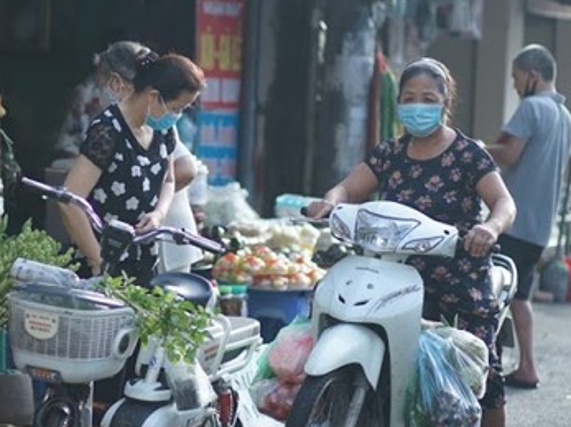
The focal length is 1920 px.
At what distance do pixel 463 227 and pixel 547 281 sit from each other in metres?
7.73

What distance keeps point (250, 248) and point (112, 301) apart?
4362 mm

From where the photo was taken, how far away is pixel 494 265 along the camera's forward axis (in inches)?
332

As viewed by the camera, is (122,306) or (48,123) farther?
(48,123)

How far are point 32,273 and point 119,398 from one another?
3.03 feet

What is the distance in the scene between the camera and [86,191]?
316 inches

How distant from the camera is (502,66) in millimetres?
19221

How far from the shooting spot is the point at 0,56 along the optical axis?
13.5 meters

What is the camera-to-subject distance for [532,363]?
11428 millimetres

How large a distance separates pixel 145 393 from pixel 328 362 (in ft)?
2.34

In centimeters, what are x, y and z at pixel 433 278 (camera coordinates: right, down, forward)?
(62, 27, 815)

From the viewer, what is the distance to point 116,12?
1394cm

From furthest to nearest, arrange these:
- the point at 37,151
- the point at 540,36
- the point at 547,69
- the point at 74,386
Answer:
the point at 540,36 → the point at 37,151 → the point at 547,69 → the point at 74,386

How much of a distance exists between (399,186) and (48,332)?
198 cm

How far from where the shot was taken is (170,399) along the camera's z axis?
7392 mm

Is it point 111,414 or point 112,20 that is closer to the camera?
point 111,414

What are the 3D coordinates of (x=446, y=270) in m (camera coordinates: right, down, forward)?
(0.68, 0.24, 8.13)

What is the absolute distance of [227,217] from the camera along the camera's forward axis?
12345 millimetres

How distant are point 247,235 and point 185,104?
371 centimetres

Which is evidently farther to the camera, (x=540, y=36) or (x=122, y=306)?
(x=540, y=36)

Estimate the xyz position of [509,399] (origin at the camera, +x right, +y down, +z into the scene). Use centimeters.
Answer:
(127, 106, 1105)

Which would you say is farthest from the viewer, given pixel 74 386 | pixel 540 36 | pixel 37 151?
pixel 540 36

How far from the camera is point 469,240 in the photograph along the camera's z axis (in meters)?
7.71
